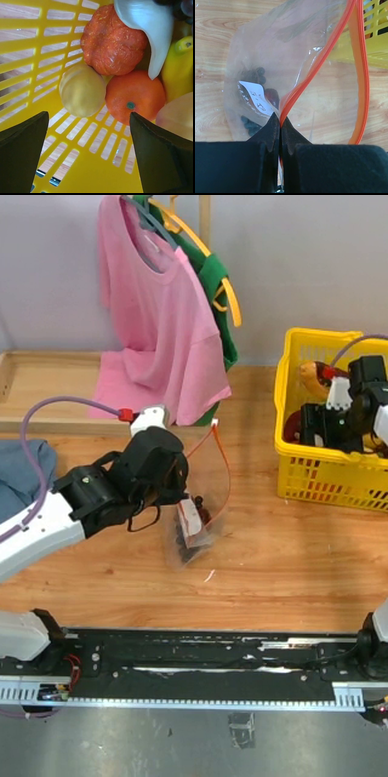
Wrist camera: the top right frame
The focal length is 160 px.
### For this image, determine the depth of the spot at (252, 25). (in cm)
34

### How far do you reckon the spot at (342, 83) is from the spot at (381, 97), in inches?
6

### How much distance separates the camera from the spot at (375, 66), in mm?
473

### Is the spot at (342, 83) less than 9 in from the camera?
no

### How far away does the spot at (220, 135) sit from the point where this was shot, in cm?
32

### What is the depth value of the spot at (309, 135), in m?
0.40

